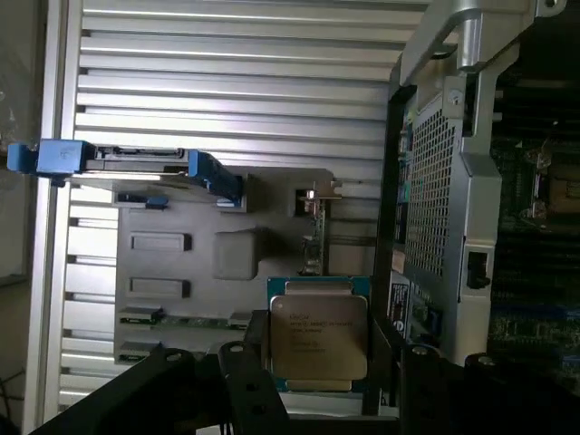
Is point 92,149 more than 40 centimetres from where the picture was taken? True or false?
False
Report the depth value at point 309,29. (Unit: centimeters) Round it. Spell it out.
Thirty-six centimetres
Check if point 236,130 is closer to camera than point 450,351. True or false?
False
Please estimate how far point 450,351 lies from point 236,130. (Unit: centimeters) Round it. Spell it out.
Twenty-eight centimetres
